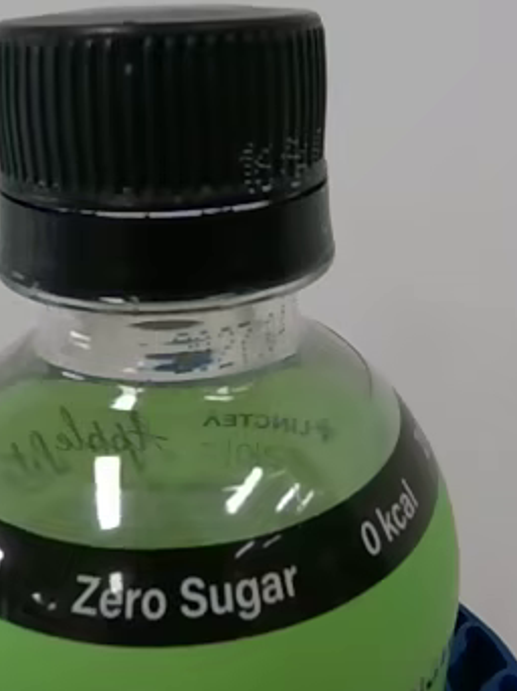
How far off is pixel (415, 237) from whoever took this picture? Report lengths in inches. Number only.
11.3

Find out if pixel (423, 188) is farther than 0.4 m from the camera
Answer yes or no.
No.

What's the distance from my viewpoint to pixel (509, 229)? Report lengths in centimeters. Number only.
28.5

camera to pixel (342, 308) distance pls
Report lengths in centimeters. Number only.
29.8

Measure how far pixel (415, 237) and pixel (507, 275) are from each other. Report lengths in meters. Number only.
0.035

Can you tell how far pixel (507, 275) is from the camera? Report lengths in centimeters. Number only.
28.8

